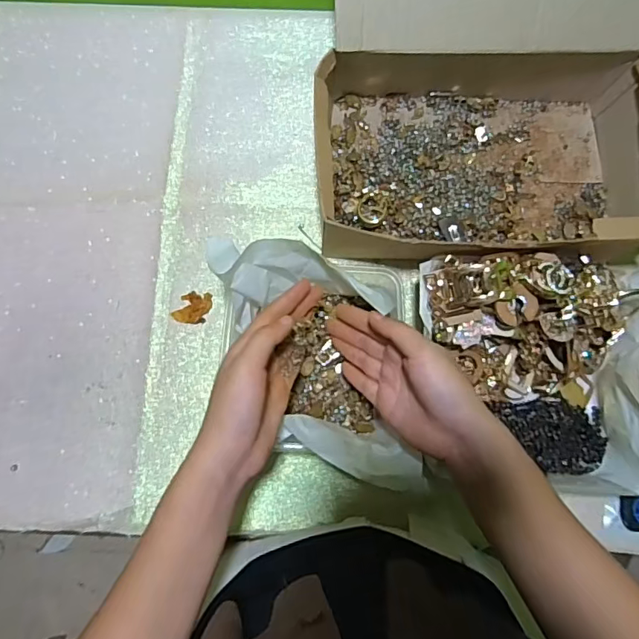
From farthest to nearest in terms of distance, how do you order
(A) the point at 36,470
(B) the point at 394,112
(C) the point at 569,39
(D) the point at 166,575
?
(B) the point at 394,112, (A) the point at 36,470, (C) the point at 569,39, (D) the point at 166,575

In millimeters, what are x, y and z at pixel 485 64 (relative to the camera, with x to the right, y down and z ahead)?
(189, -293, 516)

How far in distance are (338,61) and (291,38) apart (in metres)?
0.147

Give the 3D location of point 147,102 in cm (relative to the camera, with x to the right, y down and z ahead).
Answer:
(-20.8, -26.5, 55.6)

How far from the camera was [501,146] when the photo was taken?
54.3 cm

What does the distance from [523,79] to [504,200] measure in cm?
15.2

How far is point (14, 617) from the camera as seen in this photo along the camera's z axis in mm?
1138

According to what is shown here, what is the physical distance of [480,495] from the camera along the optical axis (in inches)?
13.88

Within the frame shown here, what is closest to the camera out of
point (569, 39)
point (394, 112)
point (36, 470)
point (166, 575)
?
point (166, 575)

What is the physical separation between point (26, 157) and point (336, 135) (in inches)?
14.16

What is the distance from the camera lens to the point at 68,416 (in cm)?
50.3

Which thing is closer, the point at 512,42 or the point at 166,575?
the point at 166,575

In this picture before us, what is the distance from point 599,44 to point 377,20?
8.69 inches

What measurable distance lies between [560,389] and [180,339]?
38.4 centimetres

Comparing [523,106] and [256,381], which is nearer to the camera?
[256,381]

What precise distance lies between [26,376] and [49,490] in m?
0.111

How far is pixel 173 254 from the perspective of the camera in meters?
0.526

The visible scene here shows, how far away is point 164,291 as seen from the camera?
524mm

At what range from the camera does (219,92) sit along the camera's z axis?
559mm

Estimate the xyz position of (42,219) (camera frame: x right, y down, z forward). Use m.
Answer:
(-0.310, -0.116, 0.536)

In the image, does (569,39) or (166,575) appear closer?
(166,575)

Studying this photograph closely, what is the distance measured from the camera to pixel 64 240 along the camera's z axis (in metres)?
0.531

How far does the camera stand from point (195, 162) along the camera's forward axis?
0.545 meters
